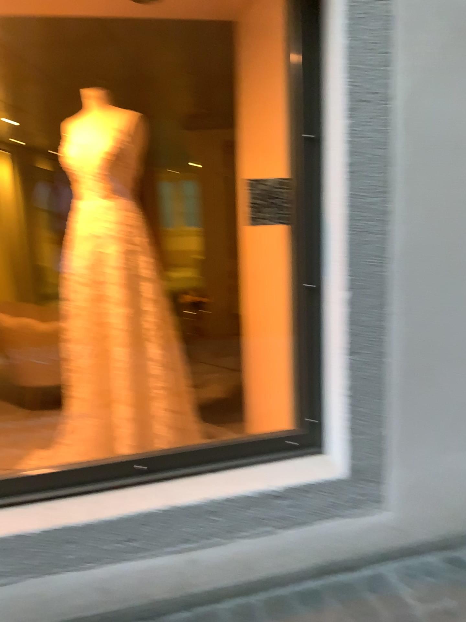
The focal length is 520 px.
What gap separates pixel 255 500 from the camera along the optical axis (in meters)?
1.66

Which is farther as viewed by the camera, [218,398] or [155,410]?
[218,398]

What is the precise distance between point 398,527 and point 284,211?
117cm

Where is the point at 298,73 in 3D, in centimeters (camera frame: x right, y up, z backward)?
(21, 72, -162)

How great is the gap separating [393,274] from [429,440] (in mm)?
614

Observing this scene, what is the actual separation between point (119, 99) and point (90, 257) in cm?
244

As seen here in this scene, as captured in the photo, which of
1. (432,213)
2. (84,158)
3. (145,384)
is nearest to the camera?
(432,213)

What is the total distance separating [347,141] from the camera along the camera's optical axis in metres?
1.55

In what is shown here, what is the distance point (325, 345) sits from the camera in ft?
5.45

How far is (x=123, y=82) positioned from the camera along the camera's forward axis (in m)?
3.93

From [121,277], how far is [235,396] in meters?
1.60

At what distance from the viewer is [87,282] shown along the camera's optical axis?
2215 millimetres

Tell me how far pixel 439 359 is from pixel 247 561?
0.92m

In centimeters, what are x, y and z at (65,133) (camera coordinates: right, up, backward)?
(-71, 73, -221)

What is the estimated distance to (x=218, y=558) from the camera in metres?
1.65

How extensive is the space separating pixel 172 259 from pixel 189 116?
4.08 ft

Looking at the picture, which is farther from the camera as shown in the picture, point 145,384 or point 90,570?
point 145,384

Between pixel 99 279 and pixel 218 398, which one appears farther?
pixel 218 398

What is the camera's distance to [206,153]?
4656 millimetres

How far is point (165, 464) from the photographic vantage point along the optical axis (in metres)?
1.72

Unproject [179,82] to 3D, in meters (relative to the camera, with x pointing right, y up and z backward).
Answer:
(-0.44, 1.85, -4.34)

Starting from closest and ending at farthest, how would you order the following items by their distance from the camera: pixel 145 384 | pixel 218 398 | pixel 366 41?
1. pixel 366 41
2. pixel 145 384
3. pixel 218 398

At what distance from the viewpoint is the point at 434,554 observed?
183 cm
